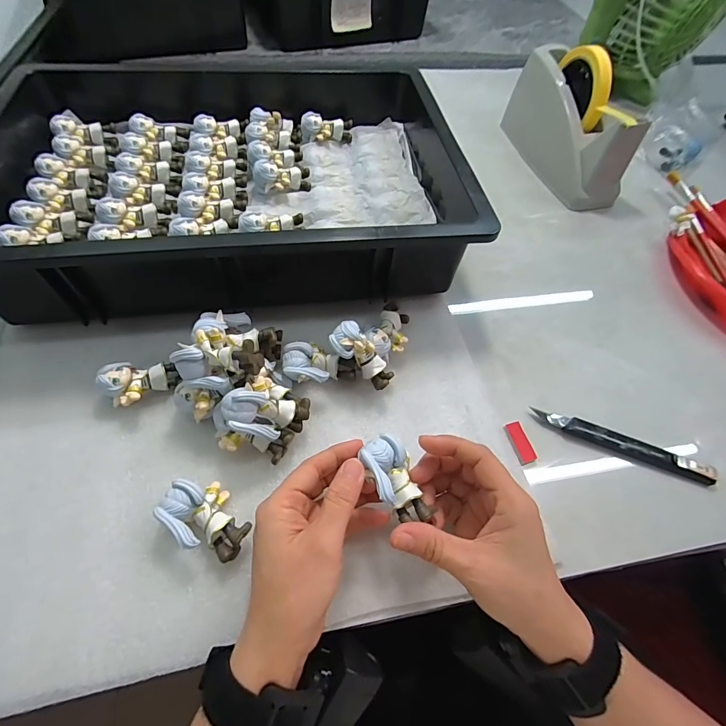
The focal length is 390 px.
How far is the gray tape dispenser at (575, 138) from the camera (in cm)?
50.4
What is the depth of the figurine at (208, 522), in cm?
26.5
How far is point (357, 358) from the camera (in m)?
0.306
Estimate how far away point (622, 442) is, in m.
0.322
